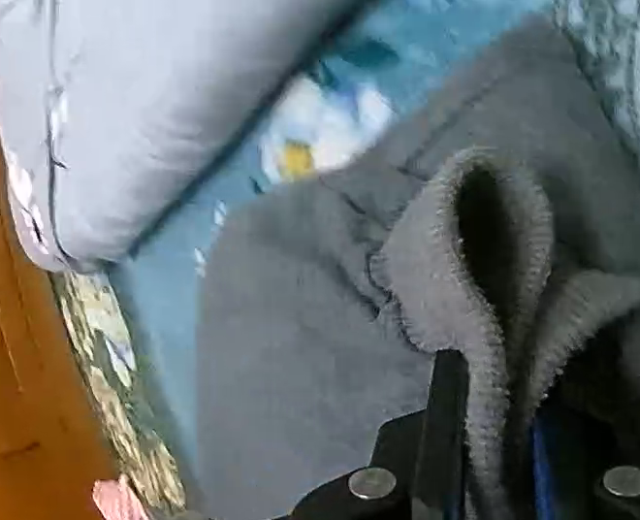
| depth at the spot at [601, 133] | 5.0 in. |
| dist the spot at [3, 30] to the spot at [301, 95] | 19.4 in. |
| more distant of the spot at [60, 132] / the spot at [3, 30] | The spot at [3, 30]. |
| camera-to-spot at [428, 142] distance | 6.4 in. |
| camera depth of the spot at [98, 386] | 32.0 in. |
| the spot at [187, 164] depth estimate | 11.7 in. |
